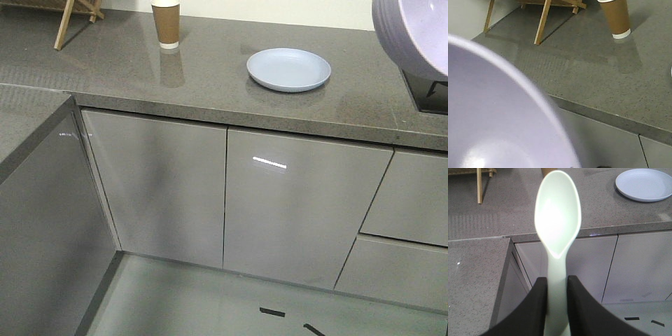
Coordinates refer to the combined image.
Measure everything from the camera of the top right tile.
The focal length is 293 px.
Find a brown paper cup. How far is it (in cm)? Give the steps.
Location: (614, 13)
Edge pixels: (606, 18), (627, 8)
Span in pixels = sqrt((627 - 606)**2 + (18 - 8)**2) = 23 px
True span ~ 6.9 cm
Distance from the camera = focal length * true span / span in pixels = 293 * 6.9 / 23 = 87.9 cm
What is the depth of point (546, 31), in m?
1.169
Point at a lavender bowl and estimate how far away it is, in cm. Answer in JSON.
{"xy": [472, 159], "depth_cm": 16.2}
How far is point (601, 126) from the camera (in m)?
0.772
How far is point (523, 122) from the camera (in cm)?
14.5
